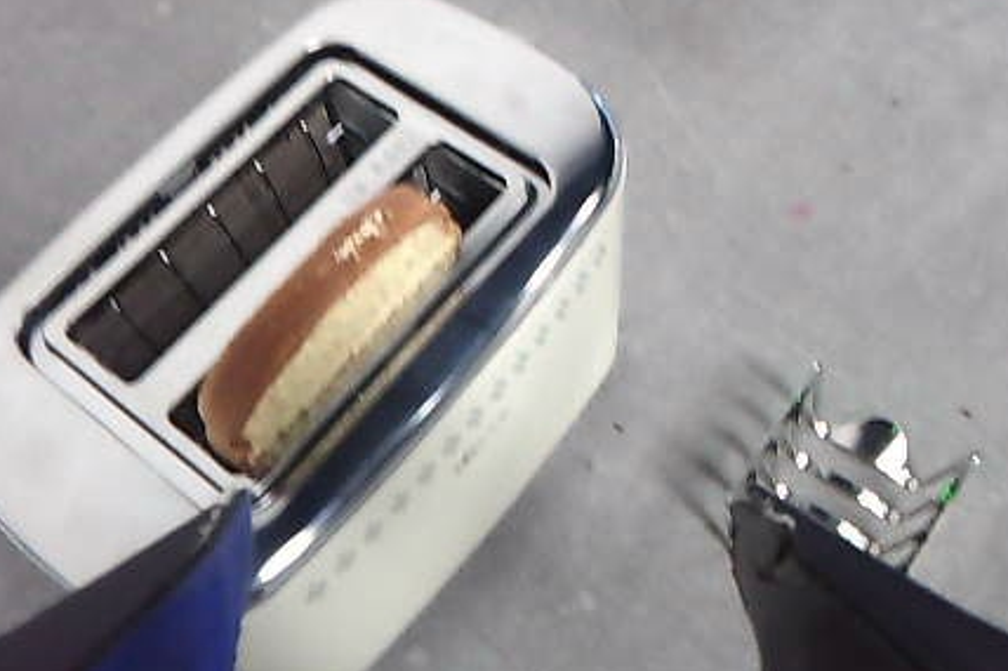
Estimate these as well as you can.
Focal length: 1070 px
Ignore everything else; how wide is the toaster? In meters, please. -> 0.232 m
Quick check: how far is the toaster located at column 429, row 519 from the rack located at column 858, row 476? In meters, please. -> 0.218 m
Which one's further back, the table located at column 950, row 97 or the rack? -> The table
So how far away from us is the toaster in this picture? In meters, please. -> 0.405 m
